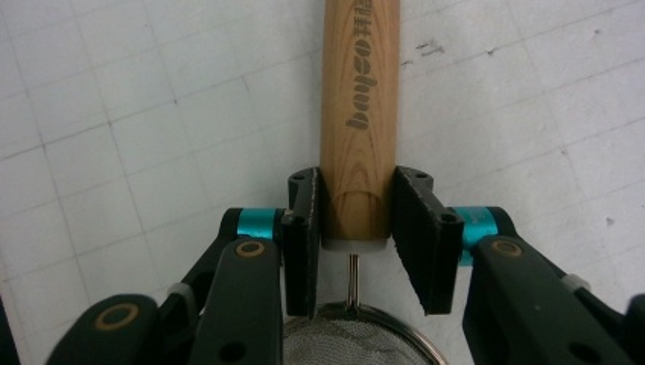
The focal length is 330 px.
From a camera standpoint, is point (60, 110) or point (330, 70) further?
point (60, 110)

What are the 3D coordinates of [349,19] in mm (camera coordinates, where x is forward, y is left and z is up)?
(86, -7, 43)

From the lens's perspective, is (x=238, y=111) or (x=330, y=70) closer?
(x=330, y=70)

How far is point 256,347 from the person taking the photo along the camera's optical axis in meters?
0.045

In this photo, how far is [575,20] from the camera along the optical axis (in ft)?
0.375

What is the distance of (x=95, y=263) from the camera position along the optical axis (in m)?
0.109

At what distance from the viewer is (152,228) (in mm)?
110

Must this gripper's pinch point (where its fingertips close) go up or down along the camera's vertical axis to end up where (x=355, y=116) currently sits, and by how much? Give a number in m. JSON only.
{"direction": "up", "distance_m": 0.024}

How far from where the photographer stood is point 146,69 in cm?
11.3

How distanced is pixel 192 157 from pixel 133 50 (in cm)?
4.3

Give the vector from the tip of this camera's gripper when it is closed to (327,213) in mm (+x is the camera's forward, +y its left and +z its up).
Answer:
(-22, 7, -2)

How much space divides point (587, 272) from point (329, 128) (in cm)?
10.0

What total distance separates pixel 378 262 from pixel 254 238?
0.170 ft

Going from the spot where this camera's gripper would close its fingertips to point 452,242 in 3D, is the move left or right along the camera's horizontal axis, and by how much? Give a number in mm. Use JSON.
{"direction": "right", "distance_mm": 17}

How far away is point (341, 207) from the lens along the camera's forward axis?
0.291 ft

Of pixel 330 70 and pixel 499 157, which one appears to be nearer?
pixel 330 70

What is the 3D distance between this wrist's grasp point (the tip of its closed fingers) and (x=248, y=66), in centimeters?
5.7

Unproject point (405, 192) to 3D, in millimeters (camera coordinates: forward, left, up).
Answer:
(83, -21, -3)

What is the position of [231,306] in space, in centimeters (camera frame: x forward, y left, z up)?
(5.2, 1.4, -2.0)

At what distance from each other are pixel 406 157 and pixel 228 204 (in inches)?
2.43

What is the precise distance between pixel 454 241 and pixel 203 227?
0.260 ft

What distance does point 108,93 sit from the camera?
0.112 meters

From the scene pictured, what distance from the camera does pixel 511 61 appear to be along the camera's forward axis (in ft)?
0.372

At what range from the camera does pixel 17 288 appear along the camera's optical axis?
0.108 metres

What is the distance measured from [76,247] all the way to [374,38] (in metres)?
0.115
